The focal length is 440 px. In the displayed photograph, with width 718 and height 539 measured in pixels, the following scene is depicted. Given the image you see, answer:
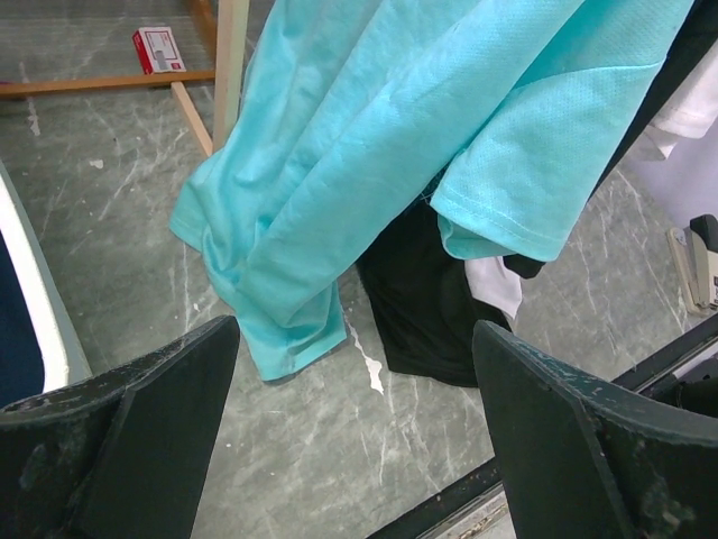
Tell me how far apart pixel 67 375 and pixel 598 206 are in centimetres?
71.0

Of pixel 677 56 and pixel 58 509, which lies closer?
pixel 58 509

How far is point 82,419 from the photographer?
70 mm

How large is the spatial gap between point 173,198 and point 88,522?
43.4 centimetres

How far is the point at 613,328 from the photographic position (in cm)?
56.7

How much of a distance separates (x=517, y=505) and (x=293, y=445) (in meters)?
0.310

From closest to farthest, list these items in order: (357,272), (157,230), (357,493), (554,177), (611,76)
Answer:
1. (611,76)
2. (554,177)
3. (357,493)
4. (157,230)
5. (357,272)

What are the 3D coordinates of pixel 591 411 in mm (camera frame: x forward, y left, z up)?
(78, -42, -25)

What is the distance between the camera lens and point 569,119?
0.202 meters

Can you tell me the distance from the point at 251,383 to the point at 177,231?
0.169 metres

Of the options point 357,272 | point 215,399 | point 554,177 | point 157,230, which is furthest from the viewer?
point 357,272

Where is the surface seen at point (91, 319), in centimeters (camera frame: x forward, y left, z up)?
(38.4, 23.5, -4.1)

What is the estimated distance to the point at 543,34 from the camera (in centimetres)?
18.7

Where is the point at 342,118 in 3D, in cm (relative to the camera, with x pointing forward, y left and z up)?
(29.2, 1.0, 10.2)

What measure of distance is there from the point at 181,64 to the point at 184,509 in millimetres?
539

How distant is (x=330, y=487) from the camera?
1.254 feet

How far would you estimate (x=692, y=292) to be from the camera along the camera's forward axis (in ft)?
2.074

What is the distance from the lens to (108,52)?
0.521 m

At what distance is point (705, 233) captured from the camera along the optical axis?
637 mm

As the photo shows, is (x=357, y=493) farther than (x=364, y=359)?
No

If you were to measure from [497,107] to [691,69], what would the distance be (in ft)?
0.446

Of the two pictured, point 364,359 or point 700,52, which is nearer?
point 700,52

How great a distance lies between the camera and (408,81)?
0.733 ft
